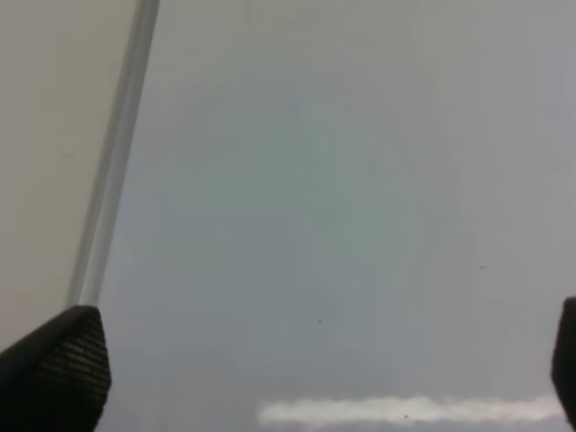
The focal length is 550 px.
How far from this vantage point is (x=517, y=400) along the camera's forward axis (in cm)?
34.4

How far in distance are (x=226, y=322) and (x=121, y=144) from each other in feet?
0.63

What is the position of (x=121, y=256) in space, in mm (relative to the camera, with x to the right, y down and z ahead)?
(-124, 32, 411)

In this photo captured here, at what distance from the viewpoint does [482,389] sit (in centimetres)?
34.8

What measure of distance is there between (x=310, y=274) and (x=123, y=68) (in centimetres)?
27.5

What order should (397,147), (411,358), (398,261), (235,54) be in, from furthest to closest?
1. (235,54)
2. (397,147)
3. (398,261)
4. (411,358)

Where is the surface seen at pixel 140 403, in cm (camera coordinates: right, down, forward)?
(-9.1, 11.8, 34.2)

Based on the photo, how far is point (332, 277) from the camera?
396mm

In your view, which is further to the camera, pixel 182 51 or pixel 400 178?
pixel 182 51

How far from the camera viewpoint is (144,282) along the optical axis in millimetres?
398

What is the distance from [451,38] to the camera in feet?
1.65

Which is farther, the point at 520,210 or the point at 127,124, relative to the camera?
the point at 127,124

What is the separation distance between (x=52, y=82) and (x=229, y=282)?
249 millimetres

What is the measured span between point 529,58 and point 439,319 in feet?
0.85

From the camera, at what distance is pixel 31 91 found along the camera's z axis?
1.556ft

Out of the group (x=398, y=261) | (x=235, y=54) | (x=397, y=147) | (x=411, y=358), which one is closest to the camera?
(x=411, y=358)

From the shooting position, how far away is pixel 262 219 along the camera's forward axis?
1.386ft

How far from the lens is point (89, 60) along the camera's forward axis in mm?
507

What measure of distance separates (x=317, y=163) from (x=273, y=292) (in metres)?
0.12

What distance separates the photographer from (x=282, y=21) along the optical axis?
0.52 m

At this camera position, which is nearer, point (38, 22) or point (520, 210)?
point (520, 210)

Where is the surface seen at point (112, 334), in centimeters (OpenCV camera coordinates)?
(-11.8, 8.2, 37.2)

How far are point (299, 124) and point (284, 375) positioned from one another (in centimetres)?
20.9
